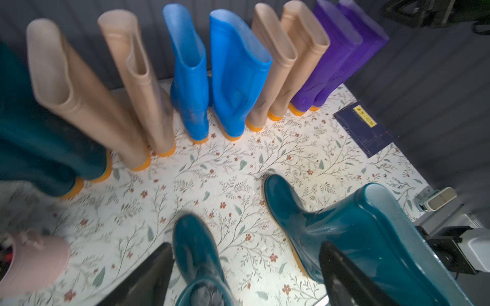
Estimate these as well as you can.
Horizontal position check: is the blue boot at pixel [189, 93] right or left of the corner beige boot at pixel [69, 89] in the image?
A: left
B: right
B
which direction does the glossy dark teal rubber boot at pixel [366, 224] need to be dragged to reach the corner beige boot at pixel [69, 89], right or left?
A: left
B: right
A
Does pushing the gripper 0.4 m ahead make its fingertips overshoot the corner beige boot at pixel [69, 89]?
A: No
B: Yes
B
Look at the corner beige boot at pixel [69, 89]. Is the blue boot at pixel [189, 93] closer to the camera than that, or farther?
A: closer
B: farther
B
